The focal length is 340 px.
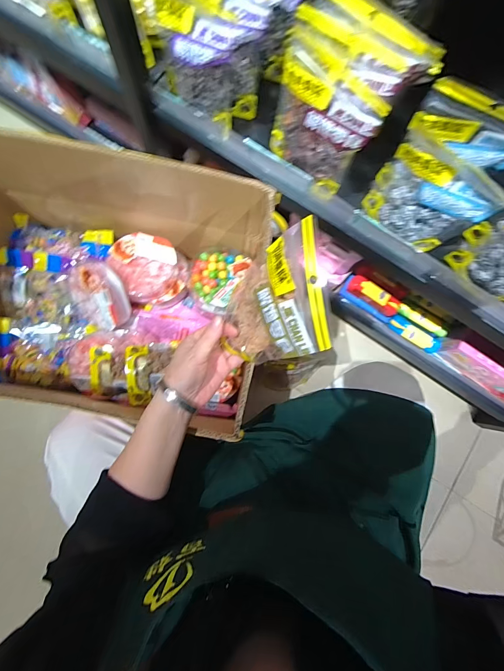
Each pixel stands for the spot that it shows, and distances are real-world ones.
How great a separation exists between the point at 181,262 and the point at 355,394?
46.5 centimetres

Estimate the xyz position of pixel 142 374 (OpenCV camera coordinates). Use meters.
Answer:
(-0.200, 0.071, 0.613)

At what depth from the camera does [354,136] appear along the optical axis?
0.35 m

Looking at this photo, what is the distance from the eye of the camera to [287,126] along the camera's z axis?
1.369ft

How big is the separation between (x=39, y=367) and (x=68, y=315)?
124 mm

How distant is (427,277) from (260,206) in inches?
10.52

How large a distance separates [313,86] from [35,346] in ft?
2.29

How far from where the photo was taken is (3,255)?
702 millimetres

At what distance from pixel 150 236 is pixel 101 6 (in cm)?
39.3

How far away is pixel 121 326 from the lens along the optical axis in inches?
27.62

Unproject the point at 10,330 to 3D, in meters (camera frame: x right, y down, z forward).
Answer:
(-0.502, -0.011, 0.701)

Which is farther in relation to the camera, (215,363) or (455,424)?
(455,424)

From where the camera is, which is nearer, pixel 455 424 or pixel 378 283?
pixel 378 283

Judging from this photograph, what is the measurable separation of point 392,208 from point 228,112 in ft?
0.81

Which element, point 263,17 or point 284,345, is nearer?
point 284,345

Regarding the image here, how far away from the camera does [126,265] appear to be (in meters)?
0.69

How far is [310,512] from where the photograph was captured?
451 millimetres

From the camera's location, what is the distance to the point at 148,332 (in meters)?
0.74

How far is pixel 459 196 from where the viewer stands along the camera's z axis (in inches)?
13.94

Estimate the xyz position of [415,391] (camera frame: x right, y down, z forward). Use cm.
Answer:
(25.1, 8.7, 51.7)

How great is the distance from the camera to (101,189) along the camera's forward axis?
0.56m

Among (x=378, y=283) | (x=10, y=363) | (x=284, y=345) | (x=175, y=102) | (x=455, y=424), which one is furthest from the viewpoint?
(x=455, y=424)

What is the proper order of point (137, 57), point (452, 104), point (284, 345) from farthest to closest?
point (137, 57) > point (452, 104) > point (284, 345)
